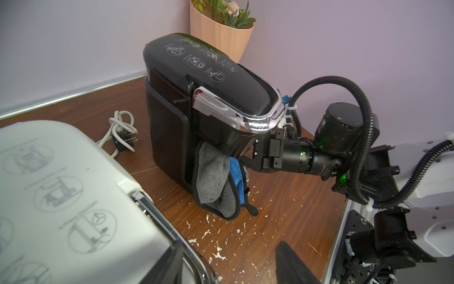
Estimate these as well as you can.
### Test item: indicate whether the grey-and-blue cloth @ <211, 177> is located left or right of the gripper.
left

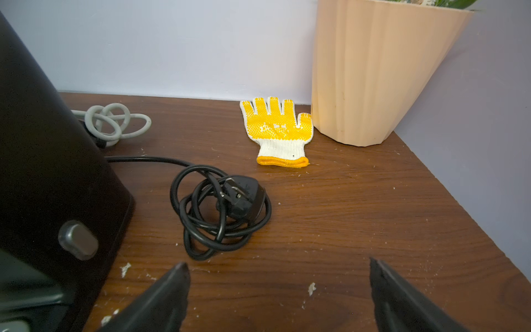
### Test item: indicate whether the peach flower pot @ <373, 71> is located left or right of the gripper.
right

